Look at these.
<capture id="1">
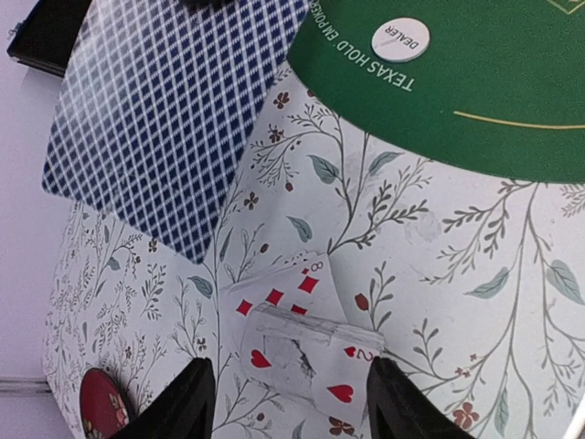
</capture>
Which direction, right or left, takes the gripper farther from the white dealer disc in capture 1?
left
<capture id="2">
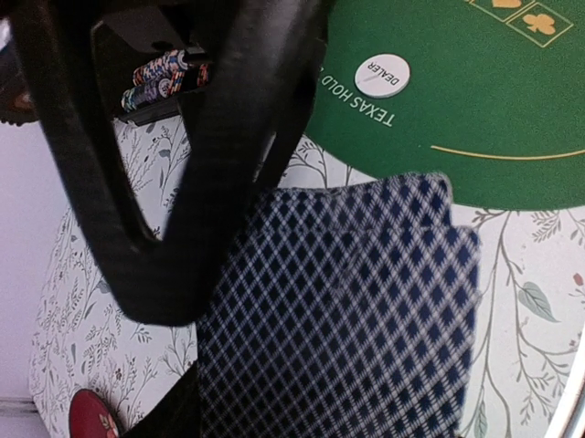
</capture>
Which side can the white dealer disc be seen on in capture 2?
right
